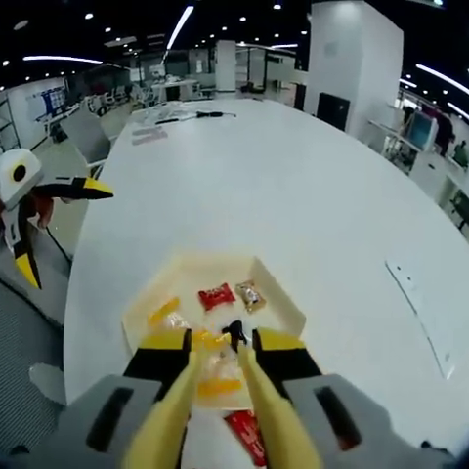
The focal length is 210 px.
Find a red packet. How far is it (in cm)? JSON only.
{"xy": [213, 297], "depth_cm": 25.6}
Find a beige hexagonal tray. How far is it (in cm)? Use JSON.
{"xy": [187, 274], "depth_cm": 28.5}
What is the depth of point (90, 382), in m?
0.177
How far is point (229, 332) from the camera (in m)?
0.226
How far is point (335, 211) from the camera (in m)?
0.407
